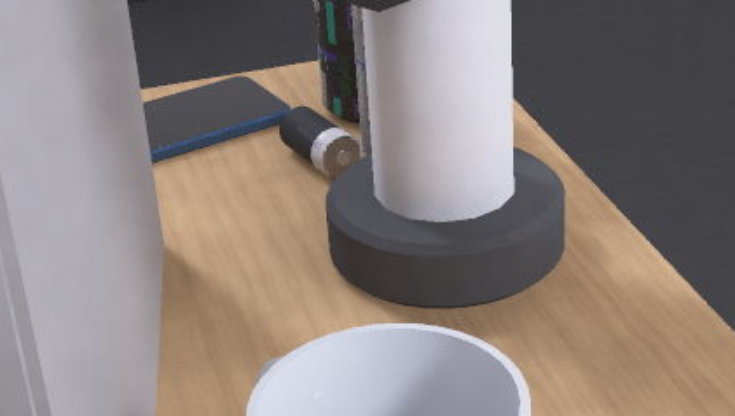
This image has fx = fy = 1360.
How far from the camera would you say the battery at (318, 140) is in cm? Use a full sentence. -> The distance between the lens and the battery at (318, 140) is 75 centimetres.
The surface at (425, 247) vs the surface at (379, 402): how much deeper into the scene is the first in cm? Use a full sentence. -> The depth of the surface at (425, 247) exceeds that of the surface at (379, 402) by 18 centimetres.
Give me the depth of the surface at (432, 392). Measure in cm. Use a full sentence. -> From where the picture was taken, the surface at (432, 392) is about 44 centimetres away.
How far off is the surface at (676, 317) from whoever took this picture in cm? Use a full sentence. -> The picture puts the surface at (676, 317) at a depth of 62 centimetres.
